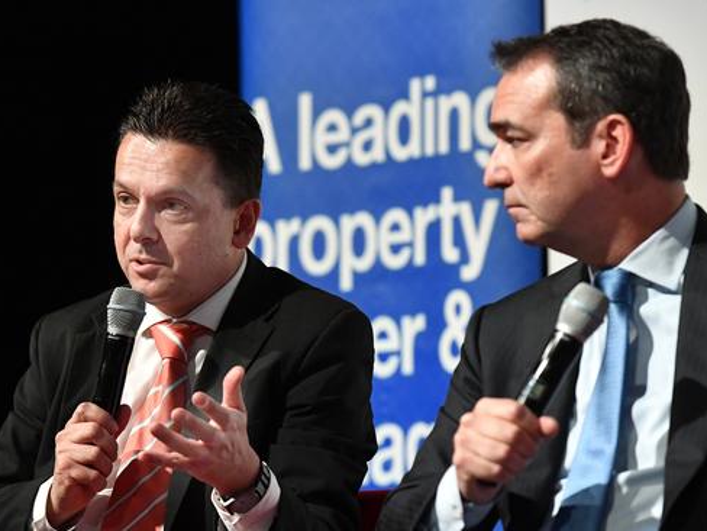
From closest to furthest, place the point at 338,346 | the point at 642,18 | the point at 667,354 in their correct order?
the point at 667,354 < the point at 338,346 < the point at 642,18

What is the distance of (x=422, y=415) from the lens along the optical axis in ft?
28.8

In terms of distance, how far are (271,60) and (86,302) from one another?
11.6 ft

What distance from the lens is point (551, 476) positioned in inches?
192

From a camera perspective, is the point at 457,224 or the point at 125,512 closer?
the point at 125,512

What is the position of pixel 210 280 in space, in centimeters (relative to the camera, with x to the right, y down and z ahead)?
(-27, 3, 585)

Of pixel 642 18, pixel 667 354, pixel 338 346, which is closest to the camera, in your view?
pixel 667 354

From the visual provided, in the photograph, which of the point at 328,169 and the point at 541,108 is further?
the point at 328,169

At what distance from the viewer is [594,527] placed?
4715mm

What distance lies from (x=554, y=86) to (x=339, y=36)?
14.7ft

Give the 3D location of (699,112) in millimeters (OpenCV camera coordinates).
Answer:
(883, -391, 7825)

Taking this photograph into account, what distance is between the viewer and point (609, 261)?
16.6 feet

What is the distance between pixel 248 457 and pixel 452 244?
3881mm

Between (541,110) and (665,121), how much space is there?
0.20 m

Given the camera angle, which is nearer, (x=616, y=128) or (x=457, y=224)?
(x=616, y=128)

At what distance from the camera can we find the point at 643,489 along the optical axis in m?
4.73

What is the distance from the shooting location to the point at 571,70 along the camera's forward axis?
196 inches

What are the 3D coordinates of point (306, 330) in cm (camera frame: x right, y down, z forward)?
(-9, 12, 574)

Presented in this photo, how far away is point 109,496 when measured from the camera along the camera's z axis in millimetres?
5594

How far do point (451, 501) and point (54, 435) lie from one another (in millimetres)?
1370

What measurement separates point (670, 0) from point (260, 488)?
332 centimetres

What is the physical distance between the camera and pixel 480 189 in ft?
28.5

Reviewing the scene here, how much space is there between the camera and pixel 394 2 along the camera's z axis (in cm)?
921
